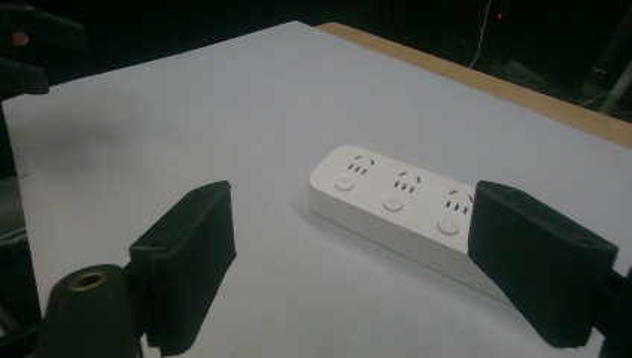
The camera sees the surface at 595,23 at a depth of 46 inches.
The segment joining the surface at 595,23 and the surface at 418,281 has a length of 58 inches.
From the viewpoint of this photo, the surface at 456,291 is 9 inches away.
